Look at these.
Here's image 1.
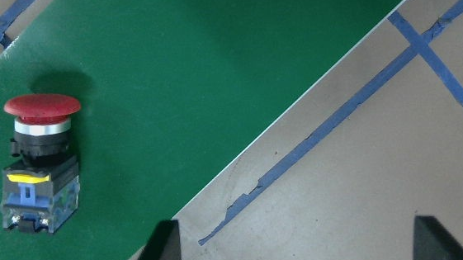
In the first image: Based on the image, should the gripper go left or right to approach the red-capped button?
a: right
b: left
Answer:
b
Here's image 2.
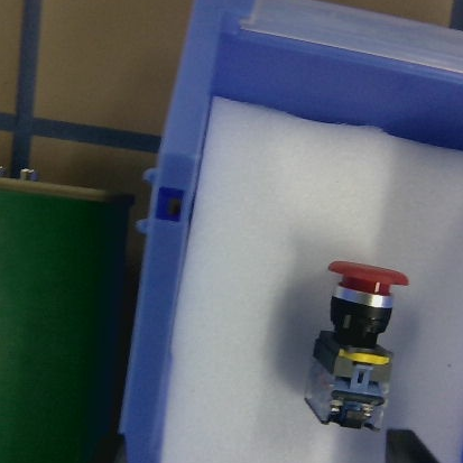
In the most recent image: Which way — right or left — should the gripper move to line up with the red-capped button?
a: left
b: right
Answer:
b
